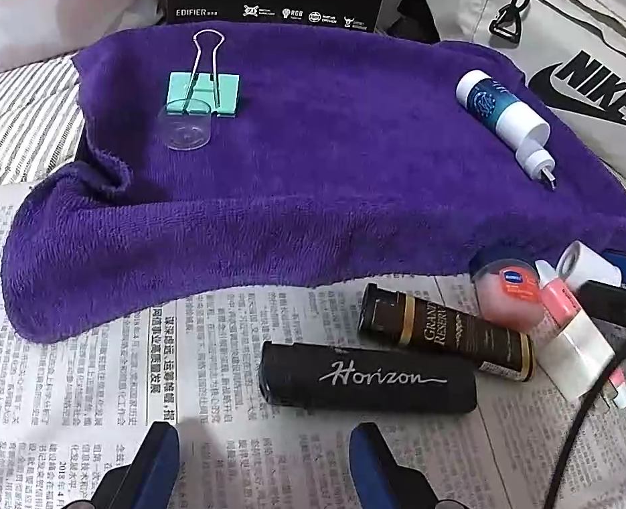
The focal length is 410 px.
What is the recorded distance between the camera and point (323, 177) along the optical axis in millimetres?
207

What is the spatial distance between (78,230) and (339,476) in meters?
0.116

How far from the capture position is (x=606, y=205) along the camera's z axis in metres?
0.240

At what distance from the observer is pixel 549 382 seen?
6.25 inches

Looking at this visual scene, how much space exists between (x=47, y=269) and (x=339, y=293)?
0.366ft

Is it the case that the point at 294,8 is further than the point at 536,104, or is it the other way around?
the point at 294,8

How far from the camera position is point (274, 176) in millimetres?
200

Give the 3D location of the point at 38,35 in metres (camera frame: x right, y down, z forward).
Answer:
(-0.218, -0.200, 0.255)

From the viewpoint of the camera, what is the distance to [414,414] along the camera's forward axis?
13.7 cm

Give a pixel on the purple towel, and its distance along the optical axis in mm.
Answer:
(304,184), 200 mm

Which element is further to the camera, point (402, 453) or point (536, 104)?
point (536, 104)

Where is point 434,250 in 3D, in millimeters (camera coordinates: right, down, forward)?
(52, -3, 170)

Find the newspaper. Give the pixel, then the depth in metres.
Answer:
(17,385), 0.112 metres

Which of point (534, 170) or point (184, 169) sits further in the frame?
point (534, 170)

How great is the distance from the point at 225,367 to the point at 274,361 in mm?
19

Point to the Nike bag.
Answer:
(599, 90)

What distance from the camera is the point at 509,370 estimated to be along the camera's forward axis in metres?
0.149

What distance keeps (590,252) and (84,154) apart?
247mm

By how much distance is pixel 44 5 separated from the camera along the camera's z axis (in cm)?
23.3

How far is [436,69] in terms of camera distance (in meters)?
0.319
